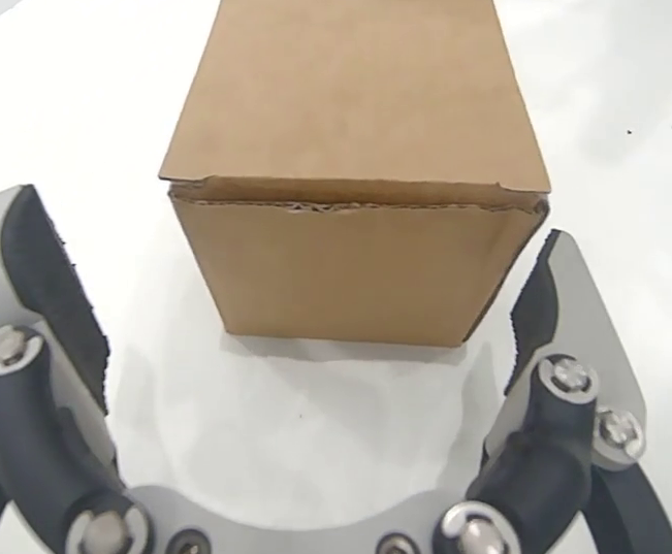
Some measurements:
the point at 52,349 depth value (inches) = 3
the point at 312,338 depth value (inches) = 7
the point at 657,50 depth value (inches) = 10
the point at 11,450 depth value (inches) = 3
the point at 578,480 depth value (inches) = 3
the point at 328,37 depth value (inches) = 5
